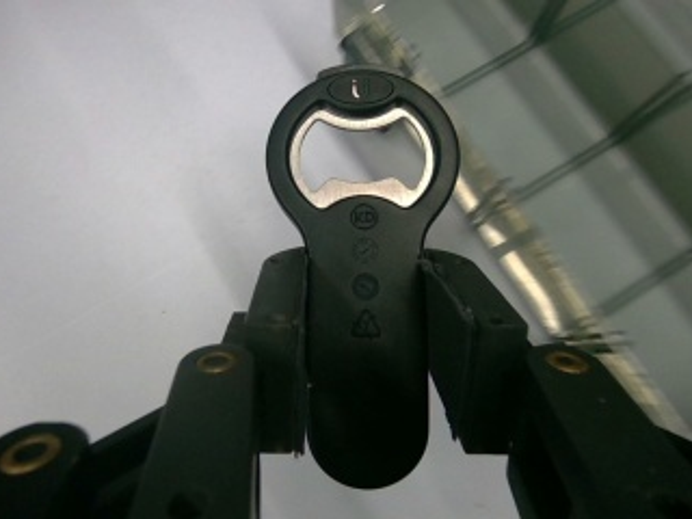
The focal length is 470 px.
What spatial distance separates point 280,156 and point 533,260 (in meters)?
0.110

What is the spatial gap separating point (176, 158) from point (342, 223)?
0.111 m

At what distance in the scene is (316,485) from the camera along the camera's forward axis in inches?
6.01

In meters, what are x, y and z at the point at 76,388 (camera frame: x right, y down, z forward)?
(-0.094, 0.045, 0.159)

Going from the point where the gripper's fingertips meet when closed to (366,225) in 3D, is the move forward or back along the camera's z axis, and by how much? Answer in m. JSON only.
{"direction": "back", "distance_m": 0.021}

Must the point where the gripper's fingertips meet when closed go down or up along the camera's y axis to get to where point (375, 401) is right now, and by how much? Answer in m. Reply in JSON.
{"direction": "down", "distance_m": 0.020}

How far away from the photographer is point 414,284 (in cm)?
9.0

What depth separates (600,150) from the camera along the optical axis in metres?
0.175

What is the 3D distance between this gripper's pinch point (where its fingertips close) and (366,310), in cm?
2.4

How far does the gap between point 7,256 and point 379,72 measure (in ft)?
0.509

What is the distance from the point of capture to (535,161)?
6.90 inches

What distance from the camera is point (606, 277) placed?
16.6cm

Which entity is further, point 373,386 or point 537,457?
point 373,386

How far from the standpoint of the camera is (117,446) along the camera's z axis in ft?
0.199

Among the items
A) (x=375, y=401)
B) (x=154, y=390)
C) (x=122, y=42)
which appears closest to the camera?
(x=375, y=401)

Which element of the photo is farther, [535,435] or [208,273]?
[208,273]

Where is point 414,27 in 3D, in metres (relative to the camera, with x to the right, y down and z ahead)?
(0.027, -0.092, 0.187)

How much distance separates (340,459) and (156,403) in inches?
3.79

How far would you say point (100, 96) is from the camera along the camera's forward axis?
0.181m

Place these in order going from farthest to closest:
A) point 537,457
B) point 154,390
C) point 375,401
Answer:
point 154,390, point 375,401, point 537,457

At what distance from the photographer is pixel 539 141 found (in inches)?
6.96

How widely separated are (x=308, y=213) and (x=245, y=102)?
0.108 meters

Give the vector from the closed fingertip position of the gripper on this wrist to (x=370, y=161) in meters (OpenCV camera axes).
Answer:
(0.005, -0.043, 0.063)

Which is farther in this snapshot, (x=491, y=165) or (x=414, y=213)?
(x=491, y=165)

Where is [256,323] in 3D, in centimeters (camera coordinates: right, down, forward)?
(-1.4, 1.0, 7.1)

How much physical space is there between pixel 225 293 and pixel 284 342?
0.100 metres

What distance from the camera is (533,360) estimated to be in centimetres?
7.0
